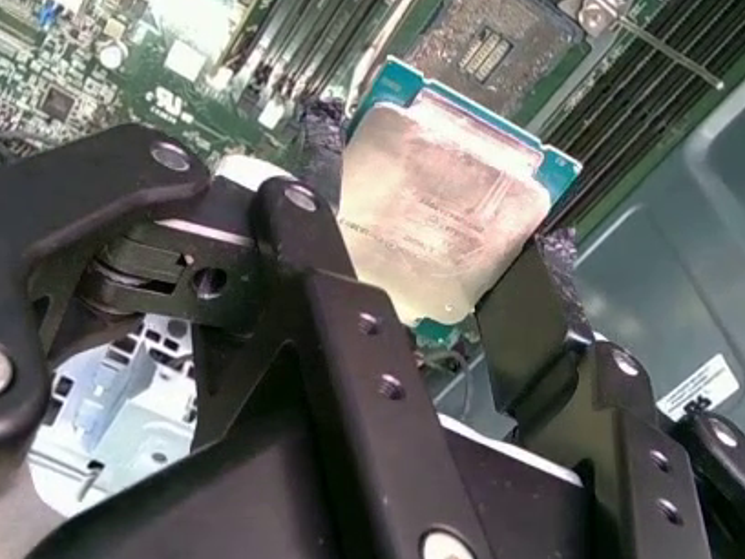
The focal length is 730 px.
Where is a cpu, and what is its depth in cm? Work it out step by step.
Pixel: (444, 207)
Edges: (342, 151), (516, 256)
Size in pixels = sqrt((516 - 342)^2 + (256 - 151)^2) = 203 px
True size ≈ 4.2 cm
Distance from the camera = focal length * true size / size in pixels = 730 * 4.2 / 203 = 15.1 cm
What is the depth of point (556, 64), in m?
0.281
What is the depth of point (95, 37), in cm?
27.9
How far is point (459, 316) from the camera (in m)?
0.159
